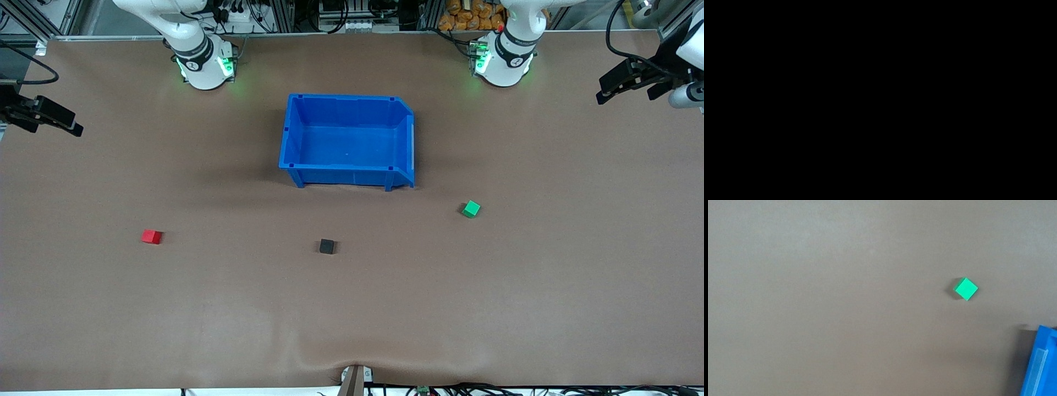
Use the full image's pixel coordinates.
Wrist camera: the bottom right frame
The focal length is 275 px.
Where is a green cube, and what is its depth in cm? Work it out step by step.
Pixel: (966, 289)
Edges: (957, 282), (973, 295)
Apparent span = √((973 - 957)² + (295 - 282)²) = 21 px
True span ≈ 4.4 cm
Distance from the camera = focal length · true span / apparent span = 275 · 4.4 / 21 = 57.6 cm
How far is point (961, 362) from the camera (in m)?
0.641
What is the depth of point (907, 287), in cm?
60.3
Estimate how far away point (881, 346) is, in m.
0.635
